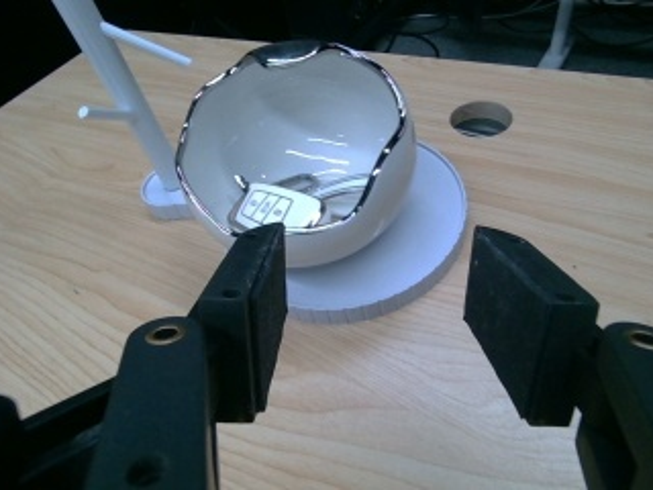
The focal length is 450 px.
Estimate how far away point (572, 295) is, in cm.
7.4
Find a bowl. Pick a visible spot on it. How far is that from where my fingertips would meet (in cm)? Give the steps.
Where the fingertips would meet: at (377, 270), depth ≈ 11.2 cm
Bowl: at (296, 154), depth ≈ 30.4 cm
Ahead = object depth − fingertip depth = 30.4 − 11.2 = 19.2 cm
Right of the fingertips ≈ -4.0 cm
Down from the fingertips ≈ -6.8 cm
Distance = √(ahead² + right² + down²) = √(19.2² + (-4.0)² + (-6.8)²) = 20.8 cm
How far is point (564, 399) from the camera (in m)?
0.078
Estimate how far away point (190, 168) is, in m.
0.257
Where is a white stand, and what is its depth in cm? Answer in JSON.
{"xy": [94, 33], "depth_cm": 26.3}
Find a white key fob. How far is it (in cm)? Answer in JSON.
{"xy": [272, 203], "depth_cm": 26.6}
